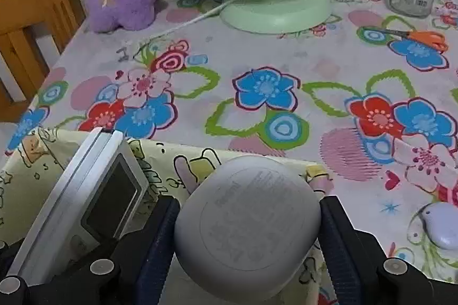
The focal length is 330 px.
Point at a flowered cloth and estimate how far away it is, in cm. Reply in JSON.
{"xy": [277, 97], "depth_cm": 34.1}
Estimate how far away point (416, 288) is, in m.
0.063
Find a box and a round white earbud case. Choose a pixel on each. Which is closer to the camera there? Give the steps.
Box: pixel (39, 165), depth ≈ 19.1 cm
Round white earbud case: pixel (247, 226), depth ≈ 9.9 cm
Comparison: 9.9 < 19.1
Closer to the camera: round white earbud case
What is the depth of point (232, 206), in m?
0.103
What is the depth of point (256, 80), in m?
0.363
